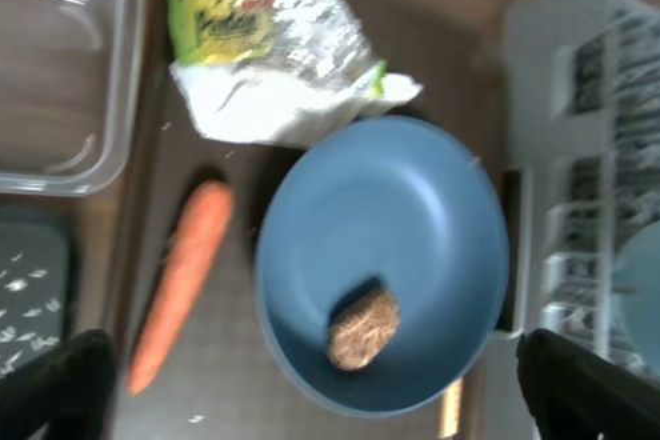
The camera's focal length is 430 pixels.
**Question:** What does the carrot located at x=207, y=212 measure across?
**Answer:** Width-wise, the carrot located at x=207, y=212 comes in at 0.9 inches.

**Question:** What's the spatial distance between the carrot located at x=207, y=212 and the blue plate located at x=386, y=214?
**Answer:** The carrot located at x=207, y=212 and the blue plate located at x=386, y=214 sit about 5.7 inches from each other.

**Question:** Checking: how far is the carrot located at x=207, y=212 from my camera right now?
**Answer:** The camera is separated from the carrot located at x=207, y=212 by 10.3 inches.

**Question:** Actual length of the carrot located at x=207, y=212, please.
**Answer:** The physical length of the carrot located at x=207, y=212 comes to roughly 5.3 inches.

